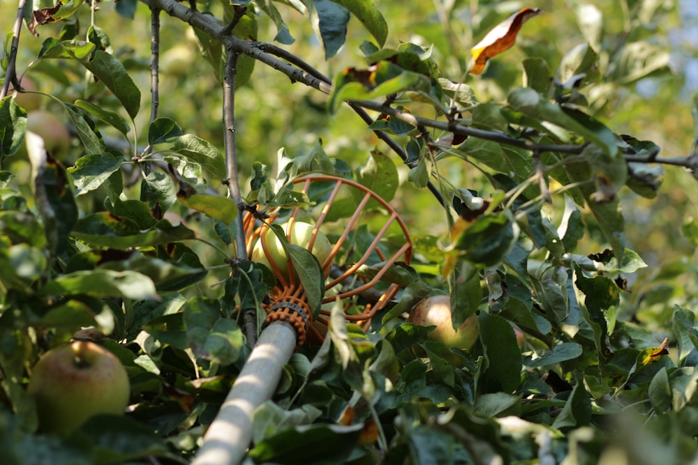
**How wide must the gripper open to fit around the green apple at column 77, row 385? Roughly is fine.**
6 centimetres

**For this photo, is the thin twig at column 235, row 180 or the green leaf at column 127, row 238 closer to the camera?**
the green leaf

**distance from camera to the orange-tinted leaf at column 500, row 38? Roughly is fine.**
72 centimetres

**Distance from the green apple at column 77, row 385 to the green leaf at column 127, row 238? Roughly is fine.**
11 centimetres

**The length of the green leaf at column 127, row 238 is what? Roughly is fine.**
9 centimetres

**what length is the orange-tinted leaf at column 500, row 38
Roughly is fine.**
7 centimetres

